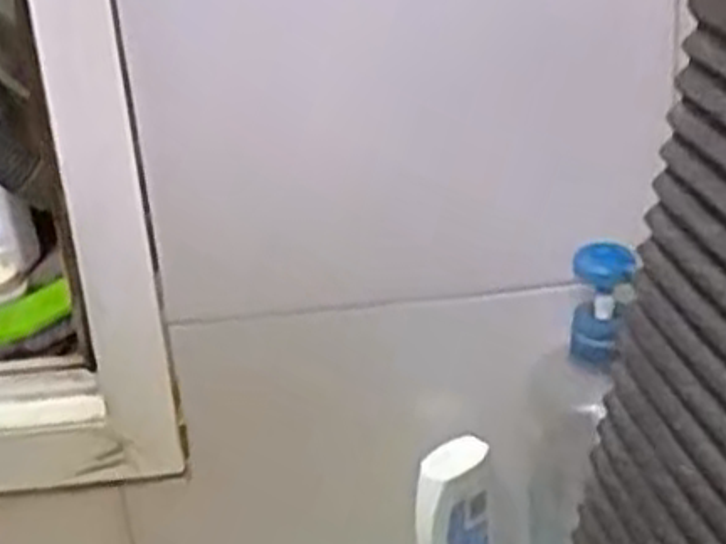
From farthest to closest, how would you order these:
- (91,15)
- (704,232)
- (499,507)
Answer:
(499,507) > (91,15) > (704,232)

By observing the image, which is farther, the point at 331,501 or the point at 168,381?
the point at 331,501

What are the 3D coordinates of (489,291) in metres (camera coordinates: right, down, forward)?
(0.073, 0.011, 0.666)

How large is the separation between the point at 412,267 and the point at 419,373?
7.8 centimetres

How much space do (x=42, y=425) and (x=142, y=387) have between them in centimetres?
7.4

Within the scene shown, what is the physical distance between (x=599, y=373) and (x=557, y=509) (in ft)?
0.409

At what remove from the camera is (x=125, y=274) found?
0.641 metres

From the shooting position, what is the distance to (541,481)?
686mm

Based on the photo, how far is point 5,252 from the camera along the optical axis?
871mm

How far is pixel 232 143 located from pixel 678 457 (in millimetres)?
317

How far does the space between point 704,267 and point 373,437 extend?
374 millimetres

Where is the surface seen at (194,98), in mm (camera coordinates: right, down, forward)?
(-90, -93, 612)

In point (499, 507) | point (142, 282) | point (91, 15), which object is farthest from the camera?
point (499, 507)

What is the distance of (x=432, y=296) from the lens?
2.225 feet

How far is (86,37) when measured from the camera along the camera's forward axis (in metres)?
0.587

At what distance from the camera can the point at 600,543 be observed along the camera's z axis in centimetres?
47.7

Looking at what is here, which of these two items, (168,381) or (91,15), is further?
(168,381)

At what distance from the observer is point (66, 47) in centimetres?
59.0

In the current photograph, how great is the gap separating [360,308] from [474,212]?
93mm

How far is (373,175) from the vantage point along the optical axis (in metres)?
0.651

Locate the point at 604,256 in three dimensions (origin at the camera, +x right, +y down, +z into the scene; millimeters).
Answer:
(124, -8, 589)

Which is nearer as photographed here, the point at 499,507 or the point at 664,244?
the point at 664,244

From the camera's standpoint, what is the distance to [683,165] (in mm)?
413
